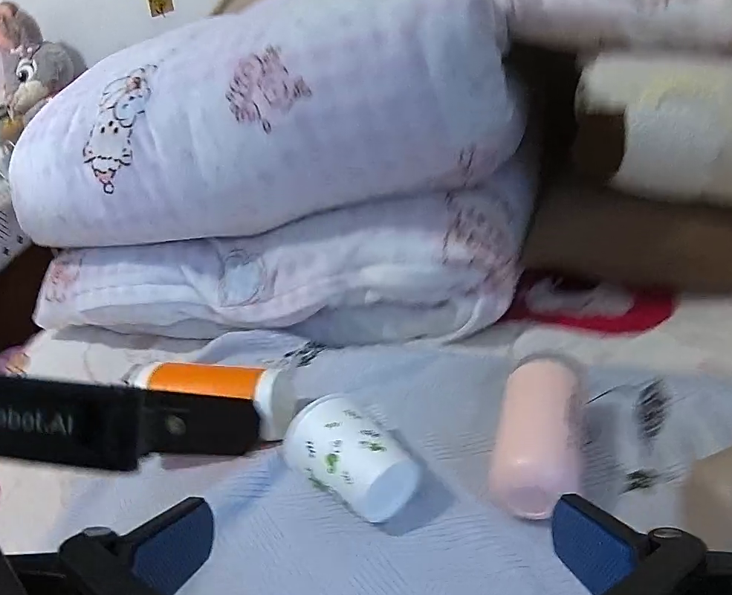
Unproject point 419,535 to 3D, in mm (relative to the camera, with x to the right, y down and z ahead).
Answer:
(36, 158, 346)

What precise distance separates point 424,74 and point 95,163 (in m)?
0.370

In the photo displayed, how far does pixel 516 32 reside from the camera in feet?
1.618

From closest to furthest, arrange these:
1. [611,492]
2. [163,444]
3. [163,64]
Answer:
[163,444]
[611,492]
[163,64]

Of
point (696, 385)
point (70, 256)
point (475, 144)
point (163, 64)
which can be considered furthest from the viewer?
point (70, 256)

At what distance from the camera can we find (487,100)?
0.441m

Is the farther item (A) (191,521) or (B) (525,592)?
(B) (525,592)

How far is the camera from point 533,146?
0.673 m

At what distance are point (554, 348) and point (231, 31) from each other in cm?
44.3

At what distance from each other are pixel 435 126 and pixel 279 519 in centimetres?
33.4

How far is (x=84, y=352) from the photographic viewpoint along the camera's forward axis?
0.697 metres

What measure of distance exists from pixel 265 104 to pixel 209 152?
0.262 feet

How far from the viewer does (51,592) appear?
0.074 m

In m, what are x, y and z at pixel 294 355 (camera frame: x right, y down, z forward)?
(-0.071, 0.057, 0.547)

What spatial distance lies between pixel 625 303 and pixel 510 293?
0.476 feet

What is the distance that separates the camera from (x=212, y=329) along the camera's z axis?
63.8cm

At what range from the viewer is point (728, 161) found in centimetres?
42.2

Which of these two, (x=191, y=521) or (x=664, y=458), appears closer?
(x=191, y=521)

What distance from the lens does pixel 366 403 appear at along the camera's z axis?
0.469 meters

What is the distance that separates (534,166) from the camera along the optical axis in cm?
66.1

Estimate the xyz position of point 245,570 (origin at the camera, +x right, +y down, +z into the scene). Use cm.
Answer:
(-8.7, 18.9, 35.0)

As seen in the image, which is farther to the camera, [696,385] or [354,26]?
[354,26]

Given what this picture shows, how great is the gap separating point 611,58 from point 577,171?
0.144 meters
